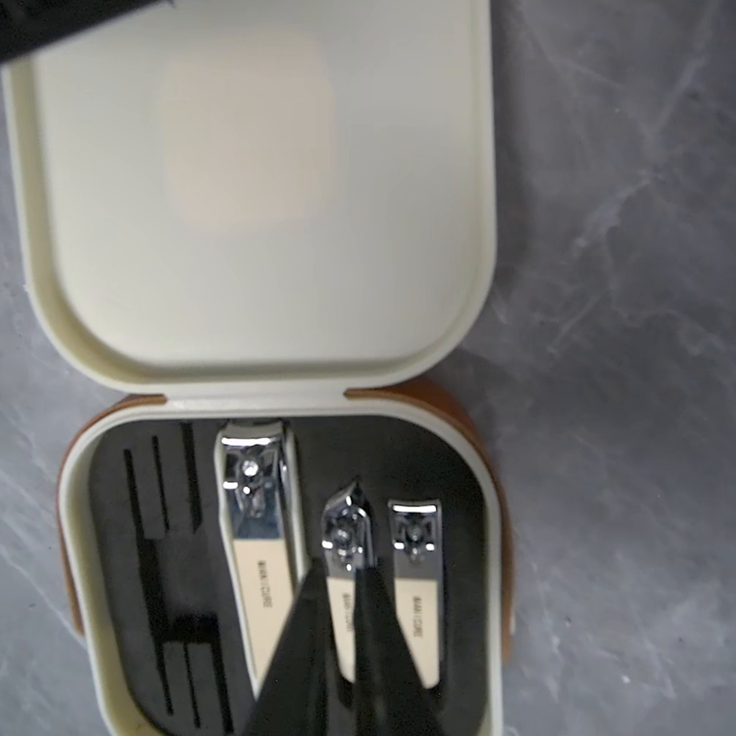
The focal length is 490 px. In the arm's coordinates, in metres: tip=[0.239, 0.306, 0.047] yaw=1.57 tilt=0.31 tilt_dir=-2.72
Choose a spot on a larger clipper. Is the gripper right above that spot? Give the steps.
Larger clipper: pixel (258, 541)
Where the gripper would land: (331, 533)
Gap right in the image: about -0.018 m
Gap up in the image: about -0.003 m
Image right, in the arm's axes = (cos(yaw), sin(yaw)) = (cos(1.57), sin(1.57)) = (0.001, 1.000)
Image up, in the arm's axes = (-sin(yaw), cos(yaw)) = (-1.000, 0.001)
Move = gap right * image right + gap up * image up = -0.018 * (0.001, 1.000) + (-0.003) * (-1.000, 0.001) = (0.003, -0.018) m
Goal = tip + move = (0.239, 0.306) + (0.003, -0.018) = (0.242, 0.288) m
Distance to move = sqrt(0.003^2 + (-0.018)^2) = 0.018 m
Lined up (within 0.02 m)? 0.018 < 0.02, so yes
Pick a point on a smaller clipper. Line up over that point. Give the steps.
Smaller clipper: pixel (415, 574)
Where the gripper would land: (331, 533)
Gap right in the image: about 0.020 m
Gap up in the image: about -0.007 m
Image right, in the arm's axes = (cos(yaw), sin(yaw)) = (cos(1.57), sin(1.57)) = (0.001, 1.000)
Image up, in the arm's axes = (-sin(yaw), cos(yaw)) = (-1.000, 0.001)
Move = gap right * image right + gap up * image up = 0.020 * (0.001, 1.000) + (-0.007) * (-1.000, 0.001) = (0.007, 0.020) m
Goal = tip + move = (0.239, 0.306) + (0.007, 0.020) = (0.246, 0.326) m
Distance to move = sqrt(0.007^2 + 0.020^2) = 0.021 m
Lined up to begin with (within 0.02 m)? 0.021 >= 0.02, so no
